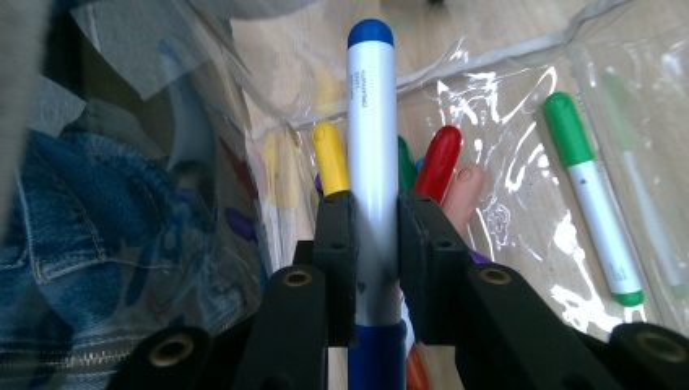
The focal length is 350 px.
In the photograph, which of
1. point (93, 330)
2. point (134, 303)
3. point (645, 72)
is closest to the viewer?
point (93, 330)

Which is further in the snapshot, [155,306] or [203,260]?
[203,260]

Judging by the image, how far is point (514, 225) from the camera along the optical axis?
0.743 ft

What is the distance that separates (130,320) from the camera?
0.20 metres

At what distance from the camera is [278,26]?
10.04 inches

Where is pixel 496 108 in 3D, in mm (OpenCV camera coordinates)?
(101, -58, 234)

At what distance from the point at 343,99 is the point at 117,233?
0.567 feet

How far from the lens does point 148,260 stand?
0.23 meters

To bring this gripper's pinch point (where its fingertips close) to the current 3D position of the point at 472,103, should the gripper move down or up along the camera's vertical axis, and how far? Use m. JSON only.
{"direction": "up", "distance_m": 0.068}

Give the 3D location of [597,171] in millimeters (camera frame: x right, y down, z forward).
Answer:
(153, -14, 211)

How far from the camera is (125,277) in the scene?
21.3 centimetres

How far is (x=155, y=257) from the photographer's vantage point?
24.1 cm

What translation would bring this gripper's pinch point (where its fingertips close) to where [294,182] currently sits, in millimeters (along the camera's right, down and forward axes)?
(-43, -15, 132)

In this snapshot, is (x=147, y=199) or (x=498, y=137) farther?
(x=147, y=199)

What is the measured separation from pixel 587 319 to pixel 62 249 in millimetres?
315

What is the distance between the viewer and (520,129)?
23.1 centimetres

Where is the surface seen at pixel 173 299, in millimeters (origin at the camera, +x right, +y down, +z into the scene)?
(-114, 70, 235)

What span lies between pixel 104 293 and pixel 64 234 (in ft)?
0.14

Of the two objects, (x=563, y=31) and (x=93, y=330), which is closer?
(x=93, y=330)

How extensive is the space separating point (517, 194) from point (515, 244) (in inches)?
1.28

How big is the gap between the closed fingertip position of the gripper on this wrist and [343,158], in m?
0.10

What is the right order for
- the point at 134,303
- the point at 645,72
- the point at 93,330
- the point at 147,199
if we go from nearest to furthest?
the point at 93,330 < the point at 134,303 < the point at 645,72 < the point at 147,199

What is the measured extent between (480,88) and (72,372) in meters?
0.29

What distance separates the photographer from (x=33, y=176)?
0.699ft

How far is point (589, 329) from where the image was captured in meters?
0.22

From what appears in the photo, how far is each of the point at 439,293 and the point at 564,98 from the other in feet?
0.67

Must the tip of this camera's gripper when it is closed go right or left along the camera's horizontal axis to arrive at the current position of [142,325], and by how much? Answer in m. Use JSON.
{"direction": "left", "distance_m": 0.125}
